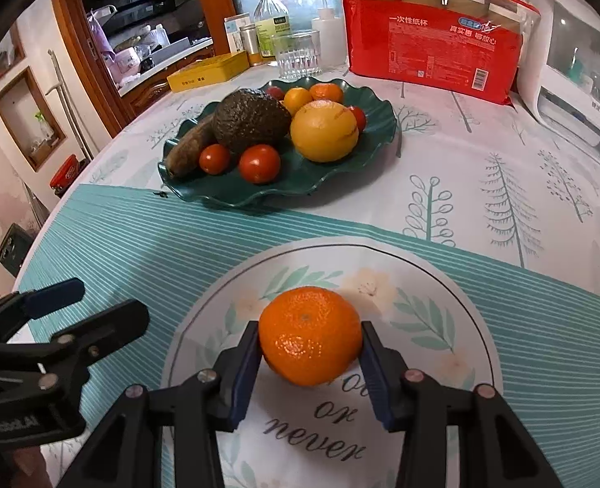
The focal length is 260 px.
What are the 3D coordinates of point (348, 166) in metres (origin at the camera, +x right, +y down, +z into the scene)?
(0.036, -0.060, 0.184)

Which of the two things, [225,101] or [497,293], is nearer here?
[497,293]

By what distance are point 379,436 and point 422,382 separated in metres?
0.059

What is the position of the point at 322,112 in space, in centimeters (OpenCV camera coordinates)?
(1.6, -9.9, 17.3)

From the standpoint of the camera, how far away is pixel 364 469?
0.086 meters

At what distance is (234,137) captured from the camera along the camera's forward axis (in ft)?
0.628

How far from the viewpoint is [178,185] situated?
7.65 inches

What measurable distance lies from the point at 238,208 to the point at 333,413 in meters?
0.160

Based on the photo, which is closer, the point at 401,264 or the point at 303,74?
the point at 401,264

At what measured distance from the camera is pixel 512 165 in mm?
193

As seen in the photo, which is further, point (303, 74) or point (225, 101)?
point (303, 74)

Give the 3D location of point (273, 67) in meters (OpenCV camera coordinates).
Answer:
(-0.059, -0.382, 0.449)

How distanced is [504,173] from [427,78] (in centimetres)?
22.9

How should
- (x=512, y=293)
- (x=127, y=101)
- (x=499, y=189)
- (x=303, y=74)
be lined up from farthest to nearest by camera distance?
(x=127, y=101) → (x=303, y=74) → (x=499, y=189) → (x=512, y=293)

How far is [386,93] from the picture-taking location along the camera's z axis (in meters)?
0.299

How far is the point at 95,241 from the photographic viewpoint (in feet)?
0.707

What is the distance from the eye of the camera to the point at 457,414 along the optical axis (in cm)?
5.6

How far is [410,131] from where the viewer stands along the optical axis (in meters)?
0.233

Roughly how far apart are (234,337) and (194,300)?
4.0cm

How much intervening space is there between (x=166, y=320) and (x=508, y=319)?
227mm

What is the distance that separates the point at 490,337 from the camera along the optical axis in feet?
0.366

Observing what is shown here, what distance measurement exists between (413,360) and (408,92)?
35.5 centimetres

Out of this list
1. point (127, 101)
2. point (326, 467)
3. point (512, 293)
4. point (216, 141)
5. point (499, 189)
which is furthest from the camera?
point (127, 101)
